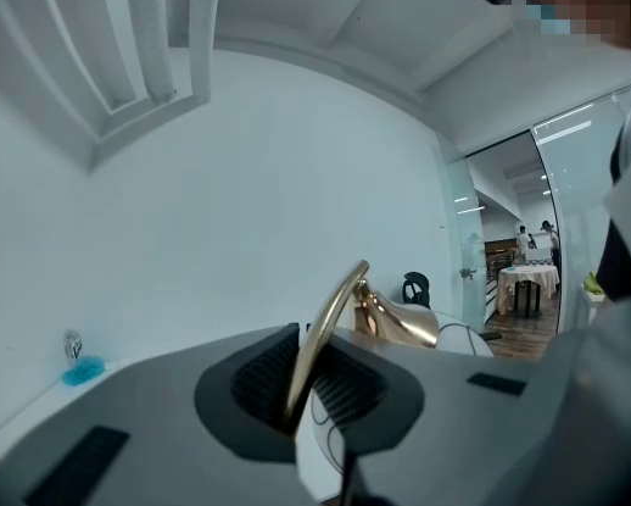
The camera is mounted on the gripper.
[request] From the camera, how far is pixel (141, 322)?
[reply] Around 545 mm.
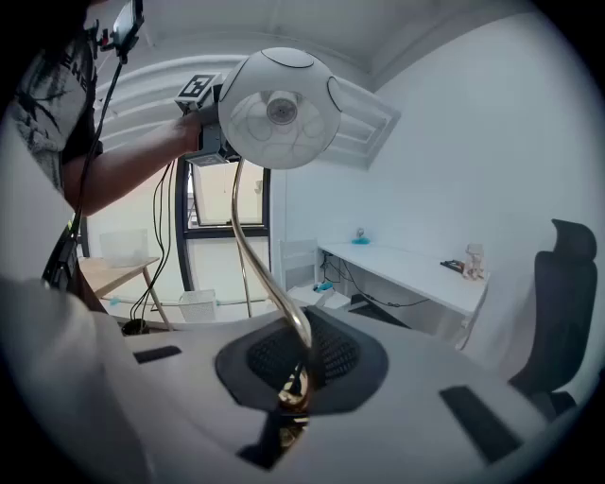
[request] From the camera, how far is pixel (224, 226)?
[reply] Around 1463 mm.
